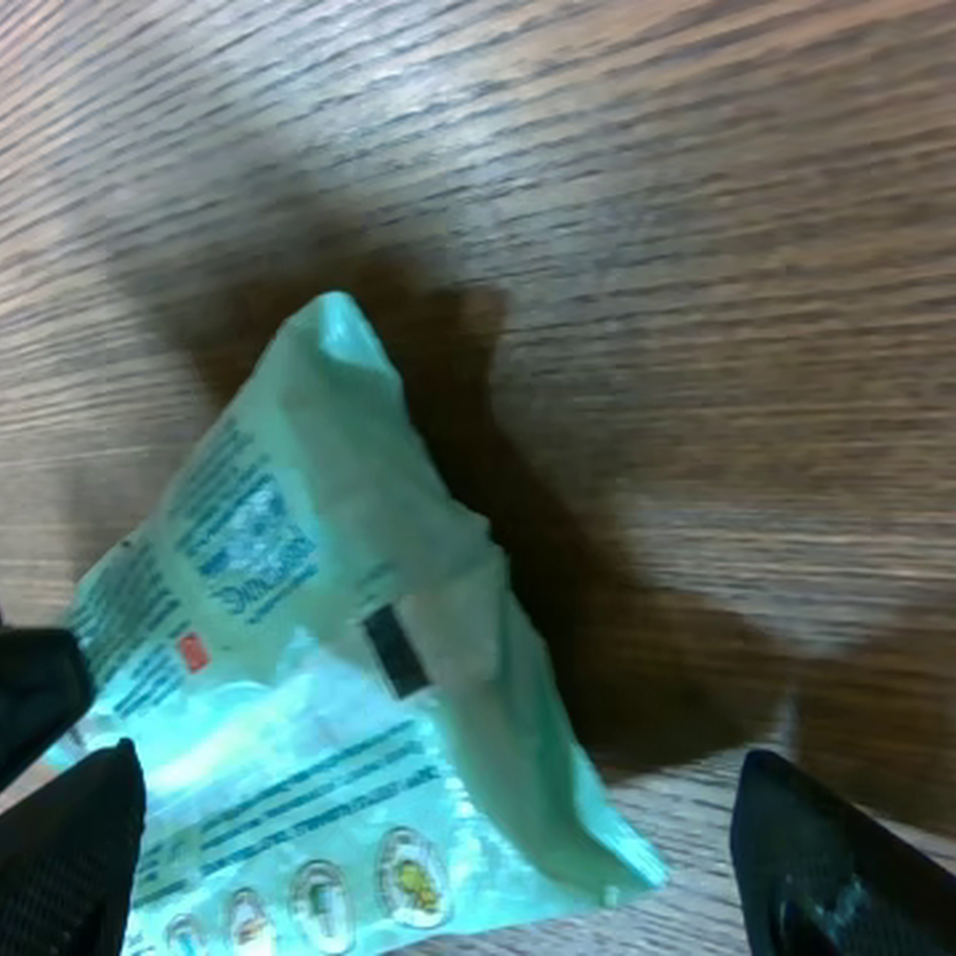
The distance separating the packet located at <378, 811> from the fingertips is two centimetres.
